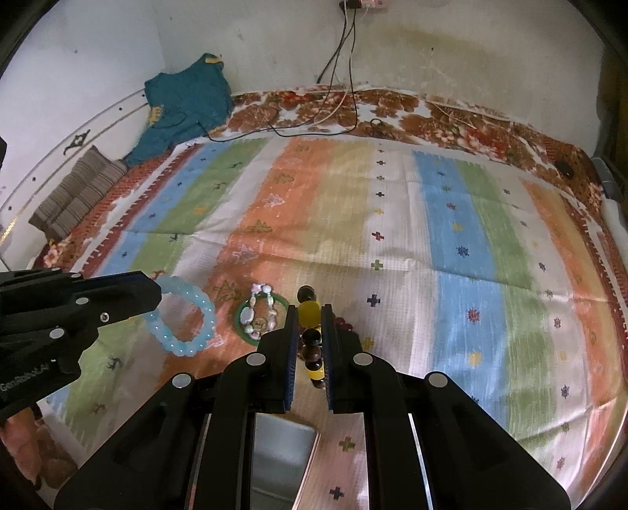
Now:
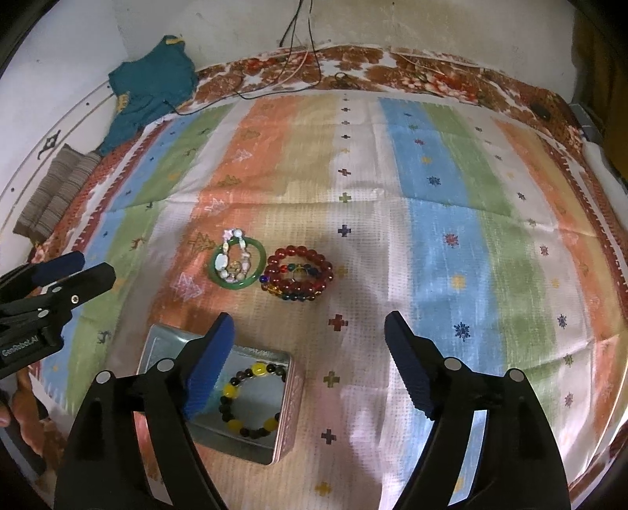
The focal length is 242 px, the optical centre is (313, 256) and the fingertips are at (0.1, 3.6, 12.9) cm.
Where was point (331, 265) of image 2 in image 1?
[358, 335]
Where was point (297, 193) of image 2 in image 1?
[330, 254]
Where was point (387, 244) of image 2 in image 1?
[414, 318]
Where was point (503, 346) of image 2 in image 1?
[507, 418]
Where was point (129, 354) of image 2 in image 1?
[141, 391]
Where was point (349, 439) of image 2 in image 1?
[357, 497]
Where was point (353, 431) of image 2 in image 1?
[361, 491]
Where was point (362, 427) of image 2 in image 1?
[369, 489]
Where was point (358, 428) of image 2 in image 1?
[365, 488]
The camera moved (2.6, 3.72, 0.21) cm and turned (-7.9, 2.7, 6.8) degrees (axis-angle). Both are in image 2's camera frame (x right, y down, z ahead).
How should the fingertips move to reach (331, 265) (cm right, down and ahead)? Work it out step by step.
Same point in image 1: (358, 335)
Lens distortion: too large to triangulate
Depth by eye ≈ 26.7 cm
Right of the camera = (x - centre x) · depth / focal length = (331 - 313) · 26.7 / 242 = 2.0 cm
Down from the camera = (y - centre y) · depth / focal length = (265 - 256) · 26.7 / 242 = 1.0 cm
Offset = (right, down, depth) - fingertips = (2.0, 1.0, 26.7) - (0.1, 3.6, 12.9) = (1.9, -2.6, 13.8) cm
Between the fingers? no
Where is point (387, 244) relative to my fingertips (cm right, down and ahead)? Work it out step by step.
Same point in image 1: (414, 318)
Lens distortion: too large to triangulate
Depth by eye ≈ 27.5 cm
Right of the camera ≈ 8.8 cm
Down from the camera ≈ -1.4 cm
Offset = (right, down, depth) - fingertips = (8.8, -1.4, 27.5) - (0.1, 3.6, 12.9) = (8.7, -5.0, 14.6) cm
Between the fingers? no
